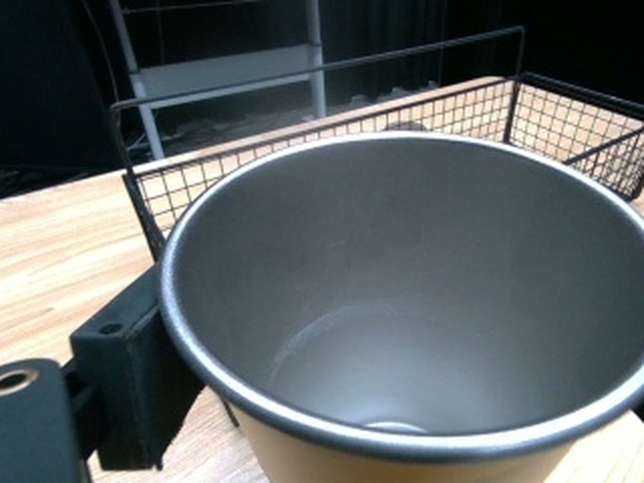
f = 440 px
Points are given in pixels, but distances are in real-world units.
(1) For the log: distance between the spot at (x=371, y=353) and the spot at (x=387, y=282)?
Solution: approx 2.4cm
(2) Estimate how far from the lens the spot at (x=365, y=170) is.
Solution: Around 10.5cm.
(3) Taking depth into account, what's the distance between the spot at (x=365, y=170) and the spot at (x=151, y=75)?
Solution: It's about 175.5cm.
